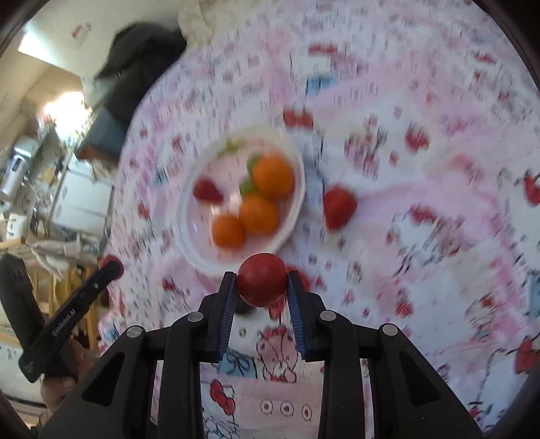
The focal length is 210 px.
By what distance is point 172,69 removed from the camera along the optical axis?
52.4 cm

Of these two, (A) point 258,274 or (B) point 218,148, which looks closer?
(A) point 258,274

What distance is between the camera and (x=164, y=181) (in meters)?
0.349

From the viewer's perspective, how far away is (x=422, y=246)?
0.125m

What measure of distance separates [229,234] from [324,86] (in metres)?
0.220

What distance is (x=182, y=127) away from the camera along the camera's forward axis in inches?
15.12

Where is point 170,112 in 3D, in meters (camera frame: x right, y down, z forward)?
(-0.229, -0.281, 0.432)

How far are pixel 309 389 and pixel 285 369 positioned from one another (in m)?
0.034

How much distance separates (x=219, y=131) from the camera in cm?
31.0

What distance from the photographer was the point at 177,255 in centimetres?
28.6

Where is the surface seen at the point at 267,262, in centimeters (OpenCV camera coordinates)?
(0.3, 2.1, 11.5)

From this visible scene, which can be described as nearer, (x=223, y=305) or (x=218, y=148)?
(x=223, y=305)

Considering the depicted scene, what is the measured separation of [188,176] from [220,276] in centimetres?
16.9

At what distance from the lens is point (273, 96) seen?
25.8 cm

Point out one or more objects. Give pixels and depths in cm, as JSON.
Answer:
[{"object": "red tomato", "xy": [262, 279], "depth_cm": 11.0}, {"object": "strawberry", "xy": [338, 207], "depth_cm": 16.5}]

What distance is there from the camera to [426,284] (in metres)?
0.116

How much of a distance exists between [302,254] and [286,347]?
94mm

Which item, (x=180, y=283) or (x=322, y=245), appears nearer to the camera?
(x=322, y=245)
